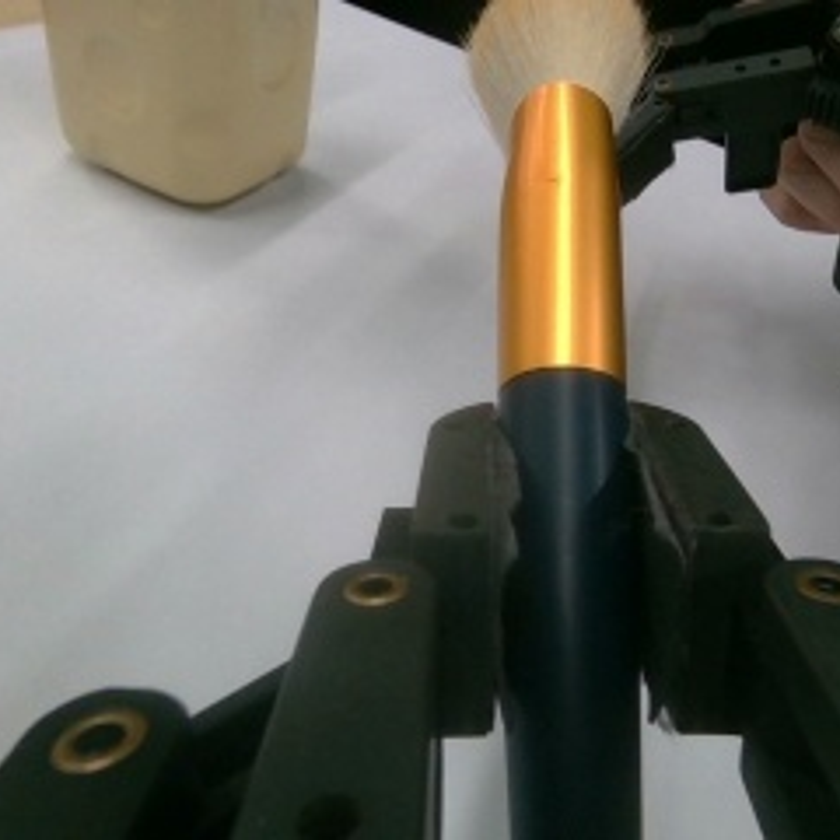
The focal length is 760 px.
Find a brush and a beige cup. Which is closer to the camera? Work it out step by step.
Brush: pixel (554, 50), depth ≈ 11.0 cm
Beige cup: pixel (180, 71), depth ≈ 27.0 cm
Compare the depths: 11.0 < 27.0
Answer: brush
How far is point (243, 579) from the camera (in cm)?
19.2
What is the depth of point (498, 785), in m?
0.169
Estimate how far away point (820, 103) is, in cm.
22.3
